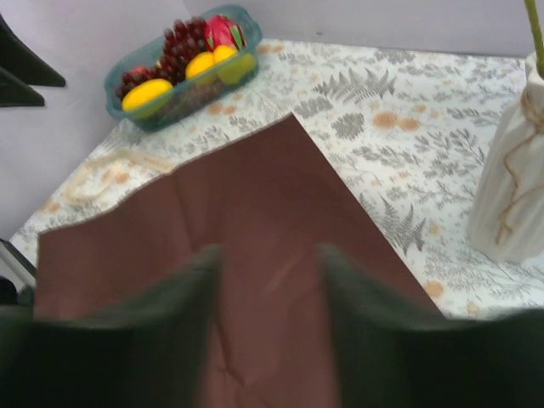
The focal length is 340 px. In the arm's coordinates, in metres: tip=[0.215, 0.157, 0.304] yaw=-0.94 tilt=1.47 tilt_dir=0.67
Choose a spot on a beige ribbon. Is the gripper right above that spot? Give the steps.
Beige ribbon: at (529, 112)
Going straight down, the gripper lands at: (355, 361)
Offset right in the picture ≈ 0.170 m
Offset up in the picture ≈ 0.127 m
Picture right, in the arm's axes = (cos(yaw), sin(yaw)) = (cos(-0.94), sin(-0.94)) = (0.590, -0.808)
Picture up, in the arm's axes = (-sin(yaw), cos(yaw)) = (0.808, 0.590)
Move = offset right · picture right + offset up · picture up = 0.170 · (0.590, -0.808) + 0.127 · (0.808, 0.590) = (0.203, -0.062) m
Goal = tip + move = (0.215, 0.157) + (0.203, -0.062) = (0.418, 0.095) m
Distance to move = √(0.203² + (-0.062)²) = 0.212 m
Lined up (within 0.02 m)? 0.212 ≥ 0.02, so no
